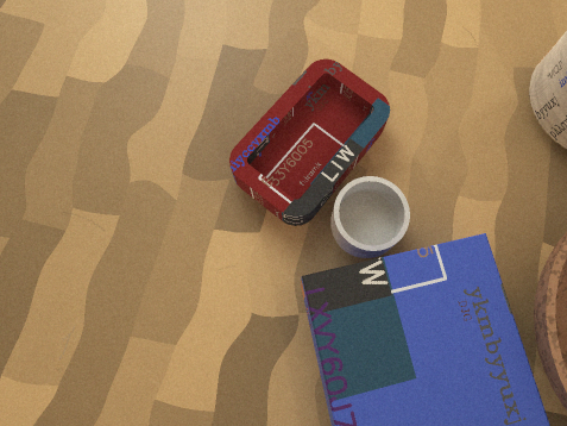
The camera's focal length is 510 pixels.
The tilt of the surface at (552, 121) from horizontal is 90 degrees.
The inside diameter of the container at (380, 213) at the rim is 3.3 centimeters.
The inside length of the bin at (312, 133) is 6.7 centimeters.
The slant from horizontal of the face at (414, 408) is 0 degrees.
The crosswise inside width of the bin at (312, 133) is 3.4 centimeters.
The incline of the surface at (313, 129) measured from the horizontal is 0 degrees.
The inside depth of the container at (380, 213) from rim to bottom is 1.8 centimeters.
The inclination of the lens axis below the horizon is 76 degrees.
